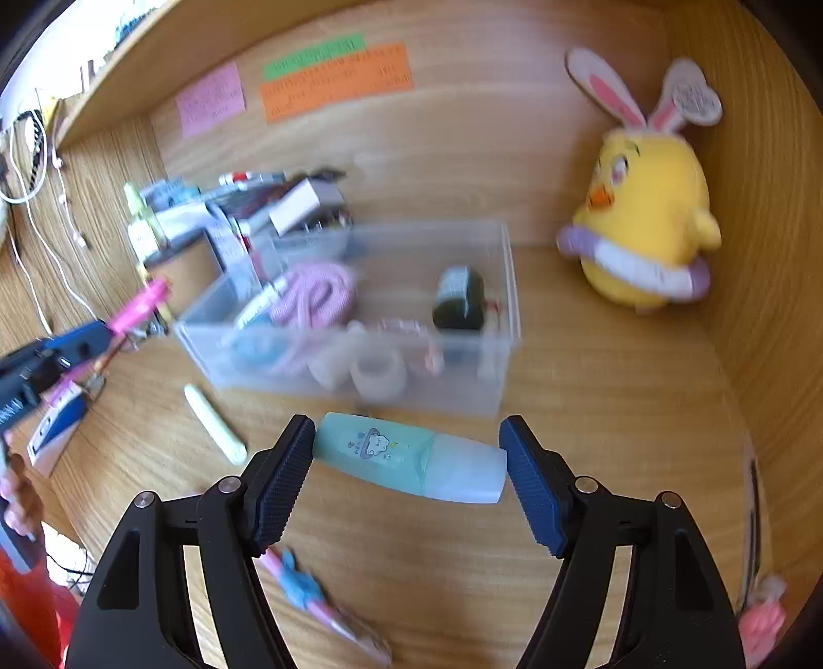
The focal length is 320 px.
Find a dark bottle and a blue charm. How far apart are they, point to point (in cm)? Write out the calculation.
Dark bottle: at (458, 299), depth ≈ 23.9 cm
Blue charm: at (304, 587), depth ≈ 12.6 cm
Gap across the image ≈ 18.9 cm
Depth gap = 23.9 - 12.6 = 11.3 cm
Total distance = sqrt(gap across the image^2 + depth gap^2) = sqrt(18.9^2 + 11.3^2) = 22.0 cm
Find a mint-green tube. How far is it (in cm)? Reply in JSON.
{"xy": [407, 456], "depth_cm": 10.4}
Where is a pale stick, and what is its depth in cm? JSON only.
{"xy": [214, 425], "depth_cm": 21.5}
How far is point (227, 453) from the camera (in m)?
0.199
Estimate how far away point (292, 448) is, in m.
0.092
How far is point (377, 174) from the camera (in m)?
0.366
